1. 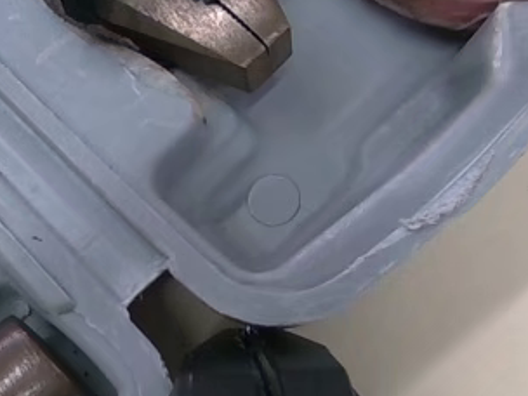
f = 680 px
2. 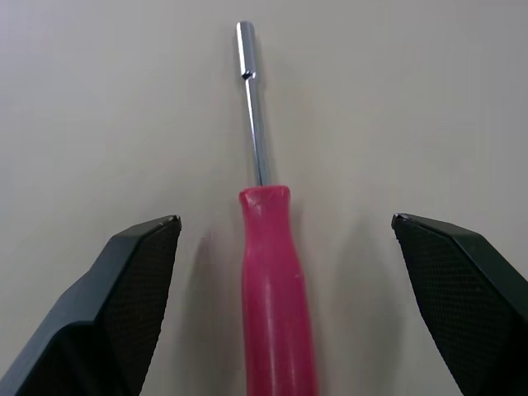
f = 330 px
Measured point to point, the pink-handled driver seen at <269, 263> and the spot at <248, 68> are 8.5 centimeters apart.
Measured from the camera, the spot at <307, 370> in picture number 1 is 8.0 centimeters away.
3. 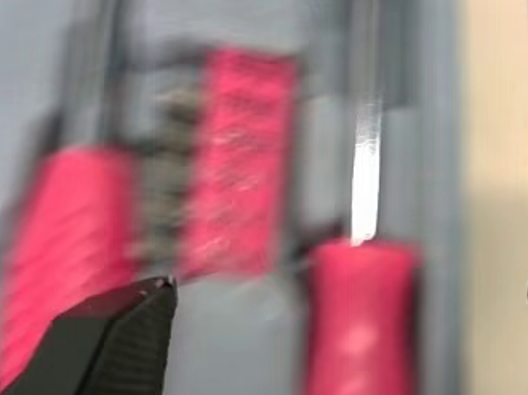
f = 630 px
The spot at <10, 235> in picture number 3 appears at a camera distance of 12.1 centimeters.
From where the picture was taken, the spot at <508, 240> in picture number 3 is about 14.9 centimeters away.
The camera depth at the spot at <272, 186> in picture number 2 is 11.6 centimeters.
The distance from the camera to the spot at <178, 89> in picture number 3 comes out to 13.5 centimeters.
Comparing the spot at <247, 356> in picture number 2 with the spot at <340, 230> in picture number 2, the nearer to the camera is the spot at <247, 356> in picture number 2.
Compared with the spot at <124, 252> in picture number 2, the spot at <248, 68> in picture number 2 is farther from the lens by 7.1 centimeters.
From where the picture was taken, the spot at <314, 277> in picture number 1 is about 9.1 centimeters away.
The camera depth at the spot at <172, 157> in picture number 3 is 13.1 centimeters.
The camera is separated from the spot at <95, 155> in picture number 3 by 12.5 centimeters.
